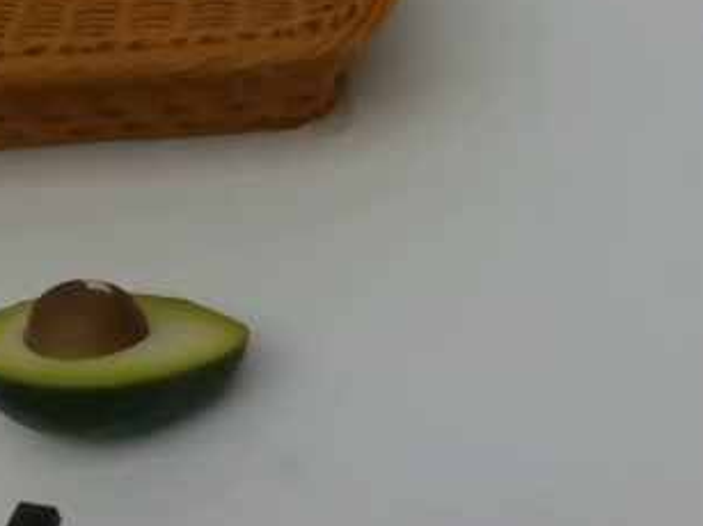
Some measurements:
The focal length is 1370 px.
Along the camera's viewing axis, the spot at (310, 243) is 513mm out.
The image puts the spot at (511, 312) at a depth of 478mm.
Of the spot at (381, 69) and the spot at (200, 447), the camera is farther from the spot at (381, 69).
The distance from the camera to the spot at (536, 266) is 490mm.
The camera's distance to the spot at (658, 351) comes out to 459mm.
The Euclidean distance from the spot at (511, 312) to the spot at (200, 447) measures 116mm.
The image puts the spot at (699, 149) at a depth of 518mm.
